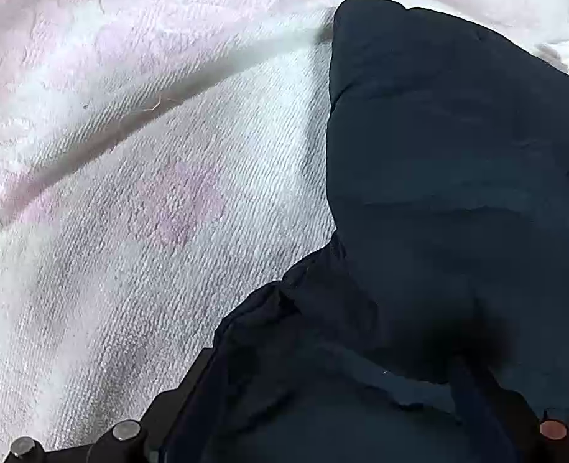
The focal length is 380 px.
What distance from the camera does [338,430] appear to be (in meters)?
0.120

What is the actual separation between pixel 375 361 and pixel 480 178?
0.080 m

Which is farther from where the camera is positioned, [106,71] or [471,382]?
[106,71]

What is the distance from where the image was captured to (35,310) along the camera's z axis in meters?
0.125

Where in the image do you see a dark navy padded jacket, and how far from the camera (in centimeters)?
[461,200], 13.2 centimeters

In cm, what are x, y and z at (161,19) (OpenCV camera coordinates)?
(-7.4, -12.2, 18.9)

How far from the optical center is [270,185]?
0.538 ft

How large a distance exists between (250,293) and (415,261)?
0.208ft

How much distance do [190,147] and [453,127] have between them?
0.112m

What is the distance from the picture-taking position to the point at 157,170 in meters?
0.156

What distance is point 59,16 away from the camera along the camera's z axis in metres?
0.175

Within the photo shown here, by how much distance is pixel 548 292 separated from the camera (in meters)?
0.114

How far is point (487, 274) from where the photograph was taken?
0.118 m

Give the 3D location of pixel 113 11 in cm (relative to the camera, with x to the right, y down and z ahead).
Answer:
(-10.6, -13.1, 18.5)

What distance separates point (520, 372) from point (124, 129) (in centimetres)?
18.9

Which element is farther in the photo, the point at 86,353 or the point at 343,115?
the point at 343,115

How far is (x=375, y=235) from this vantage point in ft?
0.435

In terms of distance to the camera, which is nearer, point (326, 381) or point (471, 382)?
point (471, 382)
